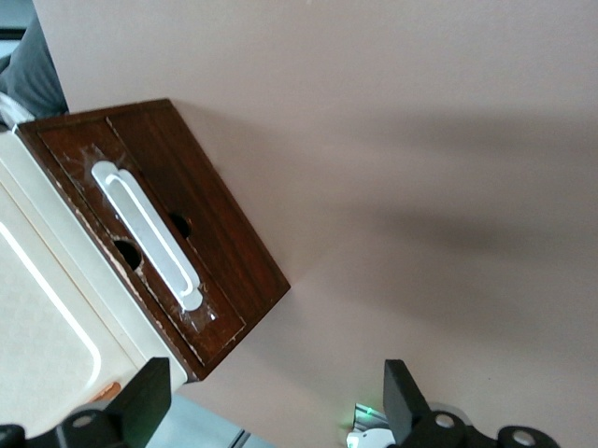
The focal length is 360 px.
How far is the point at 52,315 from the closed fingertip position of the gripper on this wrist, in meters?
0.304

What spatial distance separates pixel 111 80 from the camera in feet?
1.880

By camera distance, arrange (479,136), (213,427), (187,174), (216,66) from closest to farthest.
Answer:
(479,136), (216,66), (187,174), (213,427)

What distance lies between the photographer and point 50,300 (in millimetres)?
358

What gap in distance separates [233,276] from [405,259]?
0.783 ft

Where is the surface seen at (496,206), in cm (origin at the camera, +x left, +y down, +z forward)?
(-20.4, -2.4, 37.8)

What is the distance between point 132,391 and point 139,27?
0.530 meters

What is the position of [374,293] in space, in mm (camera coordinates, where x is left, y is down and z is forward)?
(-103, 91, 515)

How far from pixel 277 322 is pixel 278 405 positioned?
0.264 m

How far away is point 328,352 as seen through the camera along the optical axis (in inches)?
24.86

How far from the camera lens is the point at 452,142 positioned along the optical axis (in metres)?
0.369

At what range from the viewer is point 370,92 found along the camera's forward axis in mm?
386

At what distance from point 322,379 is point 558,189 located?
0.505 meters

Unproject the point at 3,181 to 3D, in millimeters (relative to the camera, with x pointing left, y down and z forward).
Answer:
(299, -48, 362)

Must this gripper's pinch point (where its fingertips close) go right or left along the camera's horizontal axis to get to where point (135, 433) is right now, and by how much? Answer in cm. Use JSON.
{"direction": "left", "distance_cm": 4.1}

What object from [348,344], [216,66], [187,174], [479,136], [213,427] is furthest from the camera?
[213,427]

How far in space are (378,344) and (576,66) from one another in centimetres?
42.3

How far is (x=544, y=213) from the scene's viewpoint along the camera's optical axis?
0.359 meters

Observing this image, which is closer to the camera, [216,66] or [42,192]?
[42,192]

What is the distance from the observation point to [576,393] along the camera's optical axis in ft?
1.421

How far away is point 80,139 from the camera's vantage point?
41.9cm

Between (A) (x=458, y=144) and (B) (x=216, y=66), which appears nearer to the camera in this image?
(A) (x=458, y=144)

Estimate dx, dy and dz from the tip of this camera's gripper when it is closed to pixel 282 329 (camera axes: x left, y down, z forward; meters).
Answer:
(0.023, 0.133, 0.502)

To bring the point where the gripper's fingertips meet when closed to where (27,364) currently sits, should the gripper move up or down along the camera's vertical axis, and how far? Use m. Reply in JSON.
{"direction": "down", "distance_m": 0.071}

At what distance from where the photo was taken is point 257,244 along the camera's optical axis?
57.2 cm

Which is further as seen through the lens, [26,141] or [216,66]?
[216,66]

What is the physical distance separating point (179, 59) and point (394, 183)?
0.332 metres
